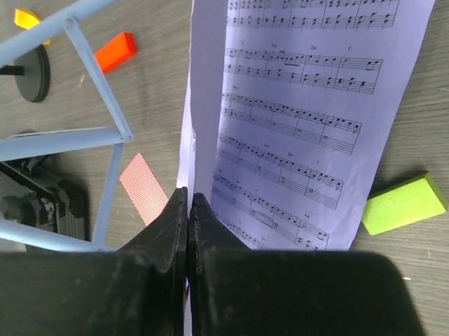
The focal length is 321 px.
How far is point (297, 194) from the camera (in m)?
0.263
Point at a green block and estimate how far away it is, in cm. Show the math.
Location: (404, 204)
Edges: (395, 187), (410, 223)
Apparent span = √((410 − 395)² + (223 − 187)²) = 39 px
True span ≈ 2.6 cm
Depth = focal length × true span / apparent span = 321 × 2.6 / 39 = 21.4 cm
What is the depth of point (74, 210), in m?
0.487
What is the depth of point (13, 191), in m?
0.463
